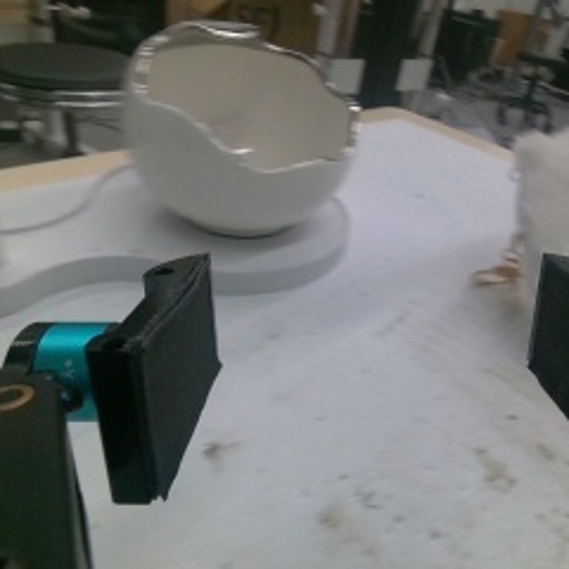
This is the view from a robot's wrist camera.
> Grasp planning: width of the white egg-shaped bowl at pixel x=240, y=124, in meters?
Something like 0.13 meters.
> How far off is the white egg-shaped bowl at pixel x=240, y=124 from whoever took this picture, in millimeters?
The depth is 360 millimeters.
